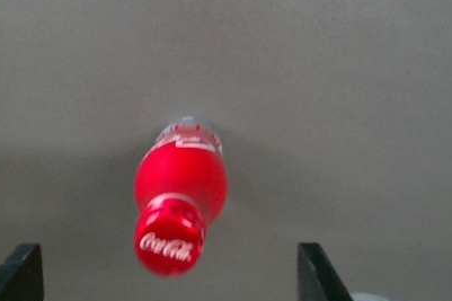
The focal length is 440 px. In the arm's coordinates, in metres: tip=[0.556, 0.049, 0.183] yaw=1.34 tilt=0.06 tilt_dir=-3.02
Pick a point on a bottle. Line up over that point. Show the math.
Bottle: at (178, 196)
Where the gripper would land: (168, 233)
Gap right in the image ≈ 0.003 m
Gap up in the image ≈ 0.010 m
Image right, in the arm's axes = (cos(yaw), sin(yaw)) = (cos(1.34), sin(1.34)) = (0.229, 0.973)
Image up, in the arm's axes = (-sin(yaw), cos(yaw)) = (-0.973, 0.229)
Move = gap right × image right + gap up × image up = 0.003 × (0.229, 0.973) + 0.010 × (-0.973, 0.229) = (-0.009, 0.005) m
New position = tip + move = (0.556, 0.049) + (-0.009, 0.005) = (0.547, 0.054) m
Distance to move = √((-0.009)² + 0.005²) = 0.010 m
Already lined up (within 0.02 m)? 0.010 < 0.02, so yes
